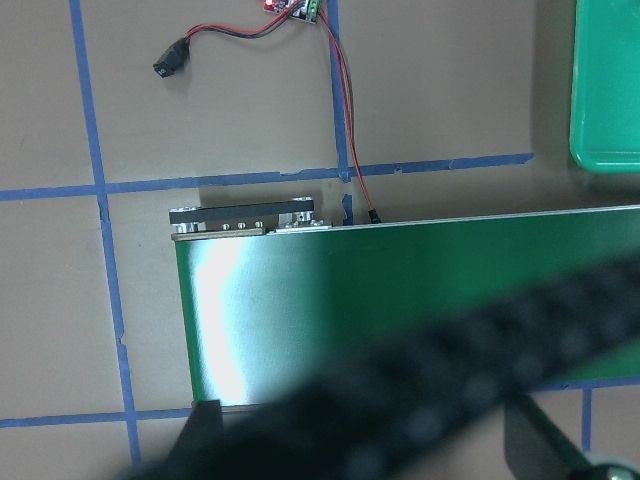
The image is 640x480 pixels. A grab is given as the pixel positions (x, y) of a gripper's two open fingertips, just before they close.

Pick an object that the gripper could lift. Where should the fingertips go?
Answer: [[158, 47], [191, 70]]

